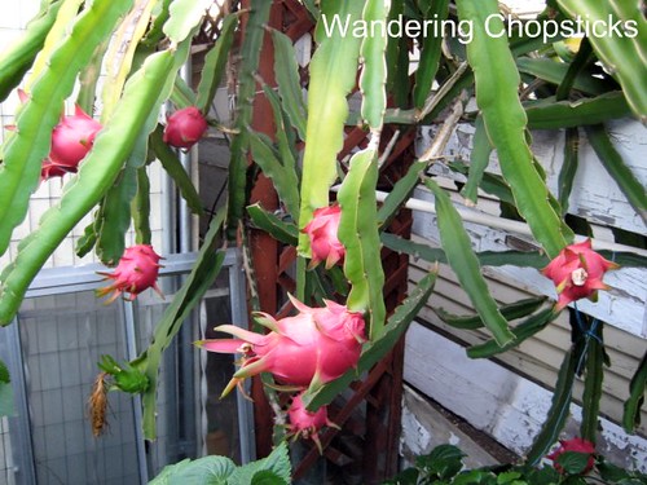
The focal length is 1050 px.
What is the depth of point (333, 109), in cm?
118.0
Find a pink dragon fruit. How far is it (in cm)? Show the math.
Pixel: (296, 345)
Edge pixels: (198, 345), (364, 336)
Size in the image = sqrt((364 - 198)**2 + (345 - 336)**2) = 166 px
Real size ~ 16.5 cm
Depth = focal length * real size / size in the image = 1050 * 16.5 / 166 = 104.4 cm
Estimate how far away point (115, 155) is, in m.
1.14
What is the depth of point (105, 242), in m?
1.40
